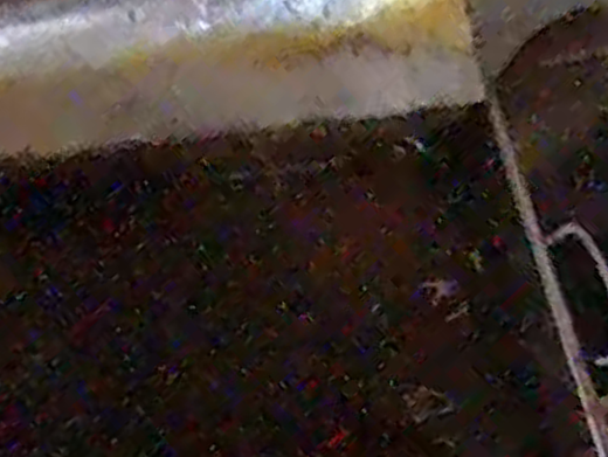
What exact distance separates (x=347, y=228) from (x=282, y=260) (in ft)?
0.235

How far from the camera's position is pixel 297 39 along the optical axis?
0.853m

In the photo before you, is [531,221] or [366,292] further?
[366,292]

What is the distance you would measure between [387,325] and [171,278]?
0.702ft

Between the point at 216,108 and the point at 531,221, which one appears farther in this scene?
the point at 216,108

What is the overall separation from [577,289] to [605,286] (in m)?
0.023

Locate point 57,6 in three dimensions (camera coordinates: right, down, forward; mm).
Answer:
(-227, -205, 825)

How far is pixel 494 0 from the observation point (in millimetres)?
871

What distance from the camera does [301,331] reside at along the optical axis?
34.91 inches

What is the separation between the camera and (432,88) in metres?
0.873

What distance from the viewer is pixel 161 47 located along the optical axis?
0.856 metres

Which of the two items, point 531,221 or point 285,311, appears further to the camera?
point 285,311

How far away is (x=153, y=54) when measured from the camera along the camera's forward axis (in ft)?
2.816

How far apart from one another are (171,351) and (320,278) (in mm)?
164

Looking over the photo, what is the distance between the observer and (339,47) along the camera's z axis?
2.803 feet

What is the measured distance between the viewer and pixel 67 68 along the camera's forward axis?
85.4 centimetres

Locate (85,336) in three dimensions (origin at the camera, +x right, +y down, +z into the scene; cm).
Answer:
(-21.1, 10.4, 86.8)

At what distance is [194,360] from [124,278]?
10.6 cm

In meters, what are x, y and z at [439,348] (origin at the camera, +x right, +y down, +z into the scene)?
(0.127, 0.114, 0.855)

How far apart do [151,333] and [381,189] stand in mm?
264

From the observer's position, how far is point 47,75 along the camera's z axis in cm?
85.4
